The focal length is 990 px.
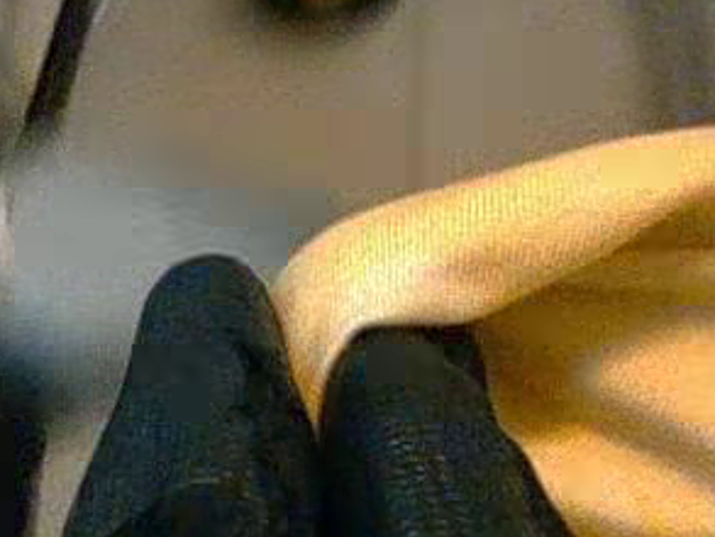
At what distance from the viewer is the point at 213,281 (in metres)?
0.08

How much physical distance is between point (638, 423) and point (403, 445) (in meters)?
0.03

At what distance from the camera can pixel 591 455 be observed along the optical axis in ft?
0.31

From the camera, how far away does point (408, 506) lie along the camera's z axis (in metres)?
0.07

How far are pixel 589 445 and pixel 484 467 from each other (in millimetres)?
31

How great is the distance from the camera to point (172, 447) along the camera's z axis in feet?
0.22

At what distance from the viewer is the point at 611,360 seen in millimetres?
93

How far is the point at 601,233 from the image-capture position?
0.275 feet

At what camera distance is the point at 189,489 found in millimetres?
63

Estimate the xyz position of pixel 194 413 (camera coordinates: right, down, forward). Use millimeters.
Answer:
(-11, 10, 68)

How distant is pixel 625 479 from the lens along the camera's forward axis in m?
0.10

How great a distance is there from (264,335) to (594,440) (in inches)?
1.40

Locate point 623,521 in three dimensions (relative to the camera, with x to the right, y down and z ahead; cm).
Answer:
(2.4, 2.3, 9.6)

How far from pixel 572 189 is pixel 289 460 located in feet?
0.11

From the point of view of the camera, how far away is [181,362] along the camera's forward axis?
0.242 ft

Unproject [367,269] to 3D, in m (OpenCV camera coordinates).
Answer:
(0.001, 0.000, 0.082)
